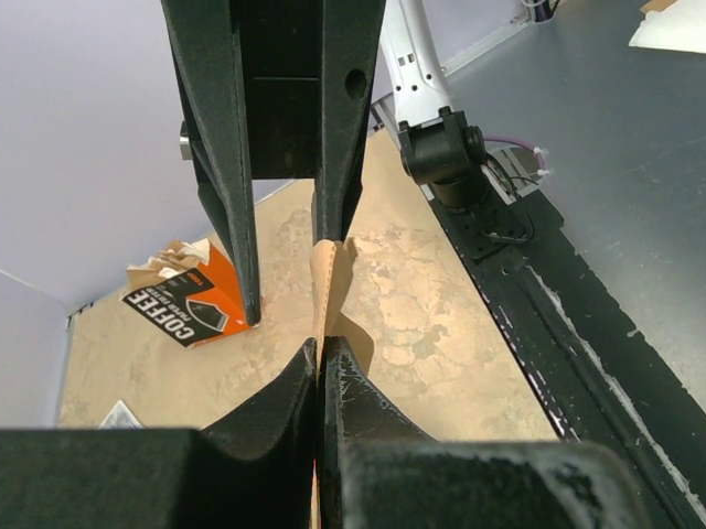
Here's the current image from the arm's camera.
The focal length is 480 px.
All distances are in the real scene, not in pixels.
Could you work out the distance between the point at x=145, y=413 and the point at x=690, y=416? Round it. distance from the point at x=145, y=413 to the point at x=690, y=416 is roughly 67 cm
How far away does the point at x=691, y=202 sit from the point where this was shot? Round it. Looking through the camera, the point at x=691, y=202 is about 48 cm away.
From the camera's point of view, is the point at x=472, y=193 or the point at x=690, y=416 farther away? Seen from the camera, of the point at x=690, y=416 and the point at x=472, y=193 the further one is the point at x=472, y=193.
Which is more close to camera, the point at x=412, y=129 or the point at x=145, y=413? In this photo, of the point at x=412, y=129 and the point at x=145, y=413, the one closer to the camera is the point at x=412, y=129.
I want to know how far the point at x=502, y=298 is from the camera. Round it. The picture puts the point at x=502, y=298 at a depth of 53 cm.
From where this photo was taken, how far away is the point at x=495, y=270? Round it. The scene depth at the point at x=495, y=270 is 55 cm.
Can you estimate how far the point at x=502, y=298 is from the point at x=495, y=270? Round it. The estimated distance from the point at x=502, y=298 to the point at x=495, y=270 is 4 cm.
